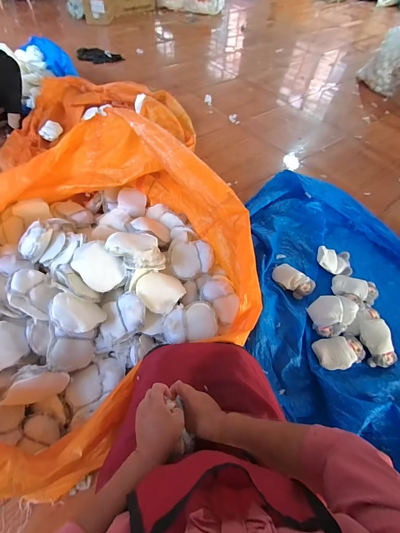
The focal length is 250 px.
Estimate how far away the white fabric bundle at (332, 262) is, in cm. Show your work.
Edges: (316, 258), (351, 268)
Physical span ≈ 17.5 cm
Span in pixels = sqrt((351 - 316)^2 + (268 - 258)^2) = 36 px
Depth = focal length * physical span / span in pixels = 250 * 17.5 / 36 = 121.5 cm
